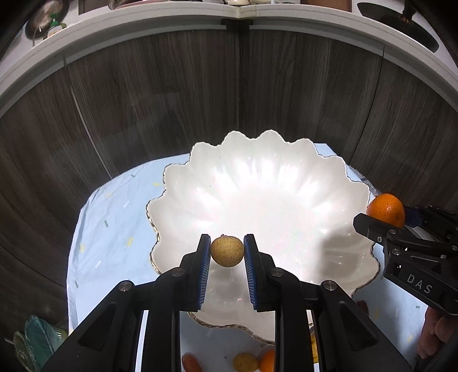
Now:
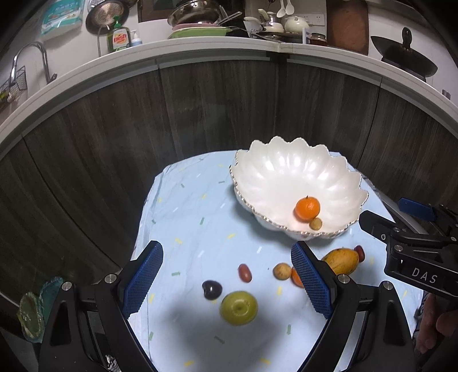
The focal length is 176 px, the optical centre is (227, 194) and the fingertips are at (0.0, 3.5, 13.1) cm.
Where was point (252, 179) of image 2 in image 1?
[194, 207]
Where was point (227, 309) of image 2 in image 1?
out of view
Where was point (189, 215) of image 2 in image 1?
[113, 273]
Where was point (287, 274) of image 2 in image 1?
[252, 367]
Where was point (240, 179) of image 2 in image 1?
[170, 215]
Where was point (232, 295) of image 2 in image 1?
out of view
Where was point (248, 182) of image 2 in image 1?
[187, 214]
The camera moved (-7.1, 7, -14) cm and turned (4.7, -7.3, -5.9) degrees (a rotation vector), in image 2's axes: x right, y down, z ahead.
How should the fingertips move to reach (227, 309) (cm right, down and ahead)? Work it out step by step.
In image 1: out of view, so can't triangulate
Depth ~ 17.9 cm
Right of the camera ~ 0.1 cm
Down from the camera ~ 13.9 cm
Offset = (right, down, depth) - fingertips = (0.1, 13.9, 17.9) - (0.0, 3.5, 13.1) = (0.1, 10.4, 4.8) cm
Between the fingers? no
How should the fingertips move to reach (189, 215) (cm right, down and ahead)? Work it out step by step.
In image 1: (113, 273)
Lens distortion: too large to triangulate
Depth ~ 33.7 cm
Right of the camera ~ -7.4 cm
Down from the camera ~ 4.2 cm
Offset = (right, down, depth) - fingertips = (-7.4, 4.2, 33.7) - (0.0, 3.5, 13.1) = (-7.4, 0.7, 20.6) cm
Between the fingers? no
